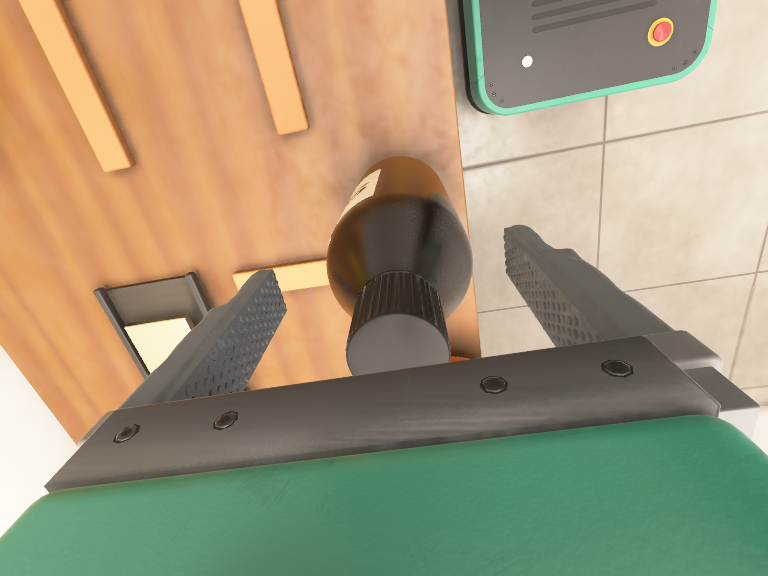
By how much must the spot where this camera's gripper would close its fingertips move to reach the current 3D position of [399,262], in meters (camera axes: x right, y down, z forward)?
(0.005, -0.004, -0.004)

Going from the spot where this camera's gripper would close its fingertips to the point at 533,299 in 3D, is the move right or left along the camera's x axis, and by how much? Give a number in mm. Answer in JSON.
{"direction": "right", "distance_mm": 54}

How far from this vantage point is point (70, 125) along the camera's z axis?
364mm

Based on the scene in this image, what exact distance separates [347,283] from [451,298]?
0.181 ft

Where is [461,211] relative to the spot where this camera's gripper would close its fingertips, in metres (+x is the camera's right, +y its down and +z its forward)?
(0.076, -0.069, 0.200)

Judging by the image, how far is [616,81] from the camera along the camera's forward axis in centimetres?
80.0

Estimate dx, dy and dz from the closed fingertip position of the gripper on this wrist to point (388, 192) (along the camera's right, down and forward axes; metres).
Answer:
(0.000, -0.047, 0.033)

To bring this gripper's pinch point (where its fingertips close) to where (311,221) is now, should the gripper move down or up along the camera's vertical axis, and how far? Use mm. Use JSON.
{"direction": "up", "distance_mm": 61}

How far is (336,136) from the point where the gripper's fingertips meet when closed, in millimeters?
225

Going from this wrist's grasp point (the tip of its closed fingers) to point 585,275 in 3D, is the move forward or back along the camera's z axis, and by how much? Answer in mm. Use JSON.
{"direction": "back", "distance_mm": 68}

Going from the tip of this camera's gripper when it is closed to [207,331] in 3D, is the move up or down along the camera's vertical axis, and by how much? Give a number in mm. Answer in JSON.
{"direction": "down", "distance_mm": 23}

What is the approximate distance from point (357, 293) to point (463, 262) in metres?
0.06

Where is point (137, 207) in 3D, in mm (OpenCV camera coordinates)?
(-258, -84, 398)

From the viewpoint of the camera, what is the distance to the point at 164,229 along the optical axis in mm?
407

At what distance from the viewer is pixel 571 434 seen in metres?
0.05

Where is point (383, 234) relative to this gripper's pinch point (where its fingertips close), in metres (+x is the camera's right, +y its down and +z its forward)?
(-0.003, -0.019, 0.008)

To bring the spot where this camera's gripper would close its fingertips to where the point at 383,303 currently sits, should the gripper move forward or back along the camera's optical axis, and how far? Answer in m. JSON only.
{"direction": "back", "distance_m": 0.034}

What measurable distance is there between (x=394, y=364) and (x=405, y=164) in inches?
8.18

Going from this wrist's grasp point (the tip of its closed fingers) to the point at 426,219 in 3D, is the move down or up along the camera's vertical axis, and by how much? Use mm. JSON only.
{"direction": "up", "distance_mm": 28}

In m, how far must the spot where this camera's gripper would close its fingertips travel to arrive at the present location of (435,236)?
0.03
